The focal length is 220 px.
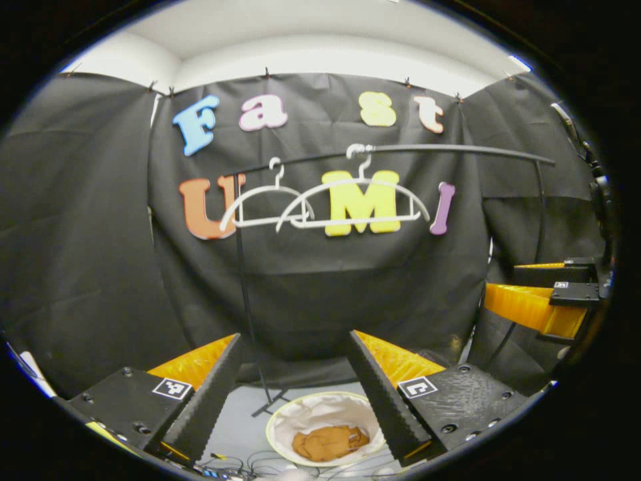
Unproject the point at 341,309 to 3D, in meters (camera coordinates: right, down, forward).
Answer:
(0.102, 0.361, 0.937)

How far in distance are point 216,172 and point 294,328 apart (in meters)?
0.88

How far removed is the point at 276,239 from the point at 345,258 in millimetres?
305

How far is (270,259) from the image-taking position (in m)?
0.88

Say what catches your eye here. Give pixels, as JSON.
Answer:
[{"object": "white round hamper", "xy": [317, 411]}, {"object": "orange-brown garment", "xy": [330, 442]}, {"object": "black rail", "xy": [445, 147]}]

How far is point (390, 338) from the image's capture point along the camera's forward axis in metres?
1.02

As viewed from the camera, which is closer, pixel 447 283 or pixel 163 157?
pixel 163 157

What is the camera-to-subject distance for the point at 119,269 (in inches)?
21.33

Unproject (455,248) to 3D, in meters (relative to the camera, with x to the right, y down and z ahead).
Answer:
(0.675, 0.038, 0.909)

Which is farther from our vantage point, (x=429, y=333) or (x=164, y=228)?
(x=429, y=333)

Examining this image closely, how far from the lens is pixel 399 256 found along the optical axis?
3.032 feet

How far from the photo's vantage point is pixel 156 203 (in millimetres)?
736

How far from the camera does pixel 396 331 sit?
1010 millimetres

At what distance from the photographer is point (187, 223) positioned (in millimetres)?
807

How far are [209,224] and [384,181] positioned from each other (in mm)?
787

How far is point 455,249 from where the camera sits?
911mm

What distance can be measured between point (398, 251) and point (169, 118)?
132.0 cm
